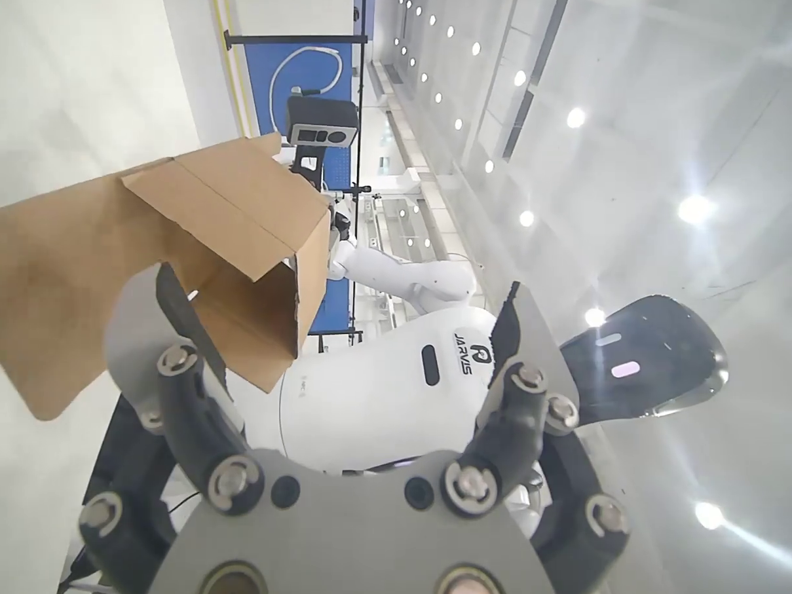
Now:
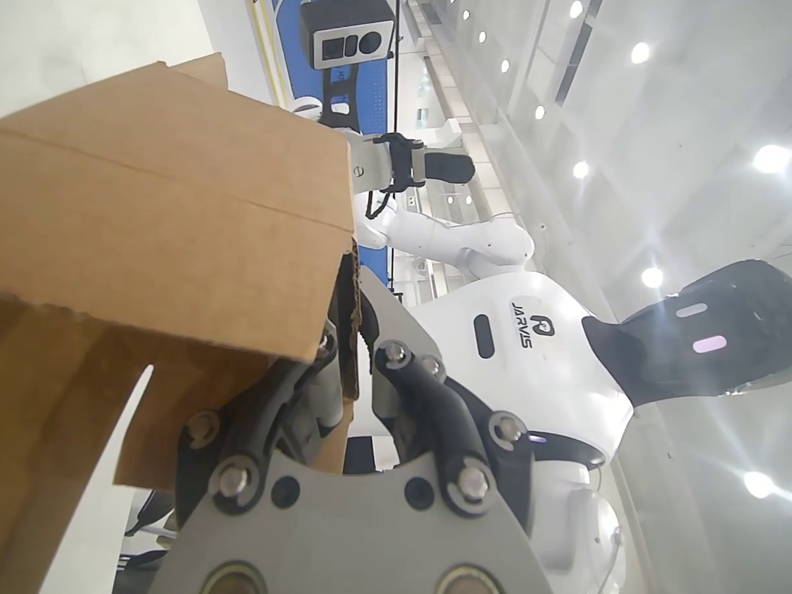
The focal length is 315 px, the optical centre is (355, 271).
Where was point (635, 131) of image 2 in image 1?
[572, 186]
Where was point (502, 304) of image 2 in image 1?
[446, 335]
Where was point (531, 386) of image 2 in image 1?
[472, 410]
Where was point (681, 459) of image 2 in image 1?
[634, 493]
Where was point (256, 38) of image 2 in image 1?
[228, 82]
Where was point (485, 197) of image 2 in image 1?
[442, 240]
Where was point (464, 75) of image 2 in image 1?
[423, 130]
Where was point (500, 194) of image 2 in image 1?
[456, 238]
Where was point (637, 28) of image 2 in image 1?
[573, 97]
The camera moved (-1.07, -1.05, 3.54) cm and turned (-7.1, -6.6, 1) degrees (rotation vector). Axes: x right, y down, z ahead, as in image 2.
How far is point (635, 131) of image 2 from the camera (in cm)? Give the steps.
Match in image 1: (572, 186)
Lens distortion: too large to triangulate
Estimated depth ≈ 373.0 cm
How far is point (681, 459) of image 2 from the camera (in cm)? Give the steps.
Match in image 1: (634, 493)
Lens distortion: too large to triangulate
Estimated depth ≈ 303.2 cm
